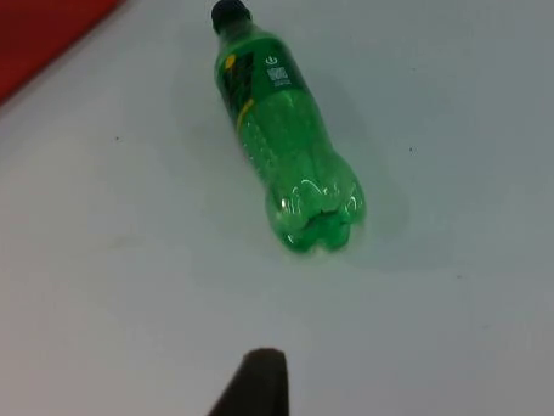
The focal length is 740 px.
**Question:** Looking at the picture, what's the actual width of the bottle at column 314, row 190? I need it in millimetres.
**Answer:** Side to side, the width of the bottle at column 314, row 190 is about 55 mm.

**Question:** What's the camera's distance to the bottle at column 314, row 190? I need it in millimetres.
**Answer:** The estimated depth of the bottle at column 314, row 190 from the camera is 449 mm.

